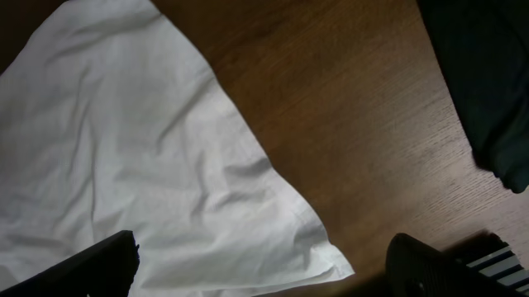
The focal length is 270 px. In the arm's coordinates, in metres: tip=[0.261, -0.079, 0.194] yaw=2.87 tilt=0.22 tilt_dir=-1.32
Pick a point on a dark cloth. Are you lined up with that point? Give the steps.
Dark cloth: pixel (478, 28)
Spot straight below the gripper: (283, 135)
Gap right in the image: about 0.175 m
Gap up in the image: about 0.104 m
Image right, in the arm's axes = (cos(yaw), sin(yaw)) = (cos(2.87), sin(2.87)) = (-0.963, 0.268)
Image up, in the arm's axes = (-sin(yaw), cos(yaw)) = (-0.268, -0.963)
Move = gap right * image right + gap up * image up = 0.175 * (-0.963, 0.268) + 0.104 * (-0.268, -0.963) = (-0.196, -0.053) m
New position = tip + move = (0.261, -0.079) + (-0.196, -0.053) = (0.065, -0.132) m
Distance to move = sqrt((-0.196)^2 + (-0.053)^2) = 0.203 m
Lined up (within 0.02 m)? 0.203 >= 0.02, so no
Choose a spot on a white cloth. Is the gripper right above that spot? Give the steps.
White cloth: pixel (133, 156)
Spot straight below the gripper: (283, 135)
Gap right in the image: about -0.177 m
Gap up in the image: about -0.029 m
Image right, in the arm's axes = (cos(yaw), sin(yaw)) = (cos(2.87), sin(2.87)) = (-0.963, 0.268)
Image up, in the arm's axes = (-sin(yaw), cos(yaw)) = (-0.268, -0.963)
Move = gap right * image right + gap up * image up = -0.177 * (-0.963, 0.268) + (-0.029) * (-0.268, -0.963) = (0.178, -0.020) m
New position = tip + move = (0.261, -0.079) + (0.178, -0.020) = (0.439, -0.099) m
Distance to move = sqrt(0.178^2 + (-0.020)^2) = 0.179 m
Lined up (within 0.02 m)? 0.179 >= 0.02, so no
